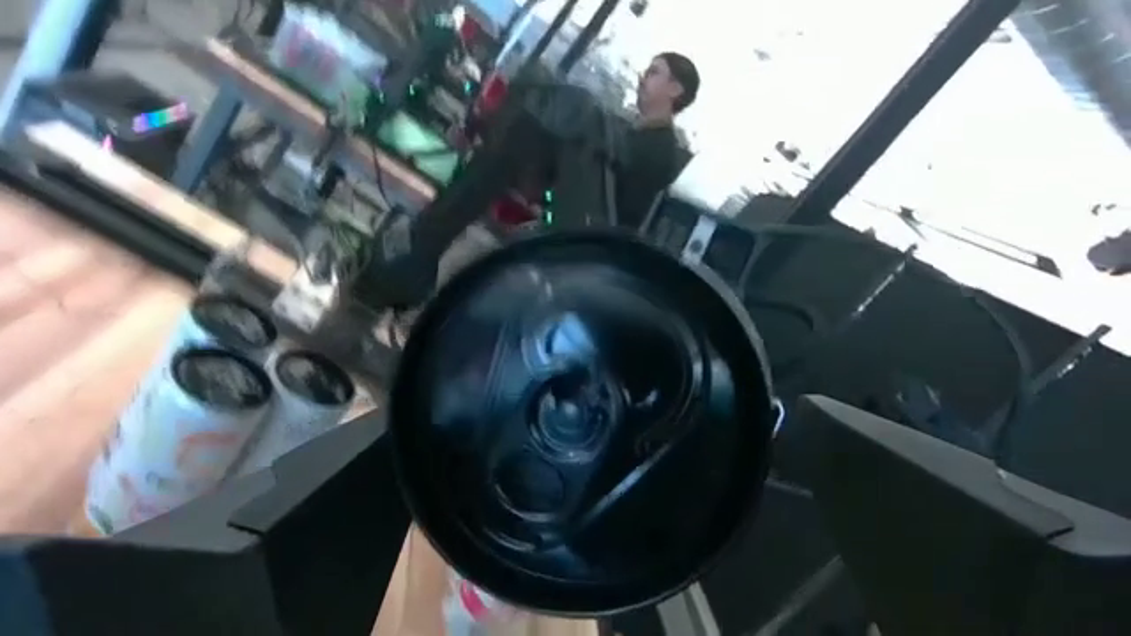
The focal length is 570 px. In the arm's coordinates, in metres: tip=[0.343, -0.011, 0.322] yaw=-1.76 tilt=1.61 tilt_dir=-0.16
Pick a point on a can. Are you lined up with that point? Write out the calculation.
Can: pixel (189, 421)
Going straight down, the gripper lands: below the picture
Error right in the picture ≈ -0.119 m
Error up in the picture ≈ 0.179 m
Picture right, in the arm's axes = (cos(yaw), sin(yaw)) = (cos(-1.76), sin(-1.76)) = (-0.188, -0.982)
Picture up, in the arm's axes = (-sin(yaw), cos(yaw)) = (0.982, -0.188)
Move = error right * picture right + error up * picture up = -0.119 * (-0.188, -0.982) + 0.179 * (0.982, -0.188) = (0.198, 0.083) m
Goal = tip + move = (0.343, -0.011) + (0.198, 0.083) = (0.541, 0.072) m
Distance to move = sqrt(0.198^2 + 0.083^2) = 0.215 m
Lined up (within 0.02 m)? 0.215 >= 0.02, so no
